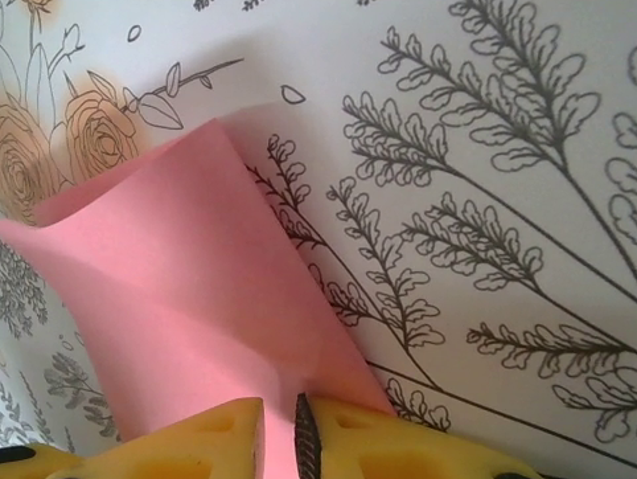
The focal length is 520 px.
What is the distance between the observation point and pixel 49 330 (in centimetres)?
15.0

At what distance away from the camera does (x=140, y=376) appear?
116mm

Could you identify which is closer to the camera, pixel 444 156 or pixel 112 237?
pixel 444 156

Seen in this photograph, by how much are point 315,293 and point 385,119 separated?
1.14 inches

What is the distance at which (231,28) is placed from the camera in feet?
0.249

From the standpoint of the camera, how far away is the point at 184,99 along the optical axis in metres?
0.086

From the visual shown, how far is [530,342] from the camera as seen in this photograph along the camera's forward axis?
0.216 feet

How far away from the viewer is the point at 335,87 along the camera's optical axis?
70mm

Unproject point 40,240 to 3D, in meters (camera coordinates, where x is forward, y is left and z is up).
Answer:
(0.105, 0.059, 0.000)

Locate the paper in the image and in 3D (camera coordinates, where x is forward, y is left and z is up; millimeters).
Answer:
[185, 290], at (91, 24, -9)

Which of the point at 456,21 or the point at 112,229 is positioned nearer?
the point at 456,21

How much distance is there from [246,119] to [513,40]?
40 mm

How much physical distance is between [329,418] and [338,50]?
0.175 feet

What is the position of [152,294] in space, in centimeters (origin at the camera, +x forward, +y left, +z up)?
(9.7, 3.2, -1.0)

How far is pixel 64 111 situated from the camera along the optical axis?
109mm

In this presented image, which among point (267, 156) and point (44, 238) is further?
point (44, 238)

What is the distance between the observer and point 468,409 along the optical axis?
0.074 meters
